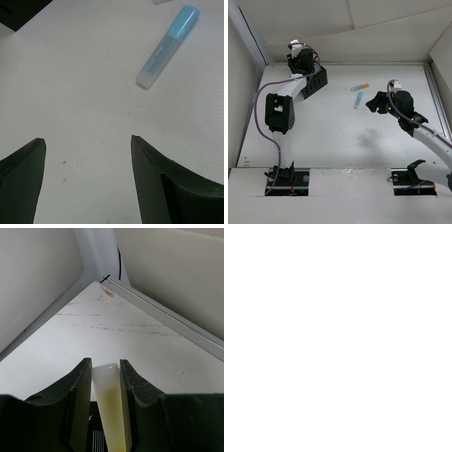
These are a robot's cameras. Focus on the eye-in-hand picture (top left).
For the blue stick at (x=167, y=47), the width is 2.3 centimeters.
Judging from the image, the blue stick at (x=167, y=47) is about 11.9 centimeters long.
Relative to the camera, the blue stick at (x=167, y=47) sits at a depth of 31.6 centimeters.
